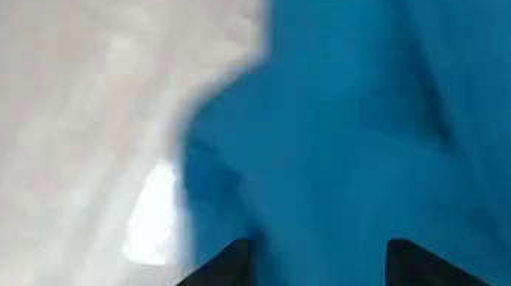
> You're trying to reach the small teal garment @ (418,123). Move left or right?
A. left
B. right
B.
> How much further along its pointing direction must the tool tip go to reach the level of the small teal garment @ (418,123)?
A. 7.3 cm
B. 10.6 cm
A.
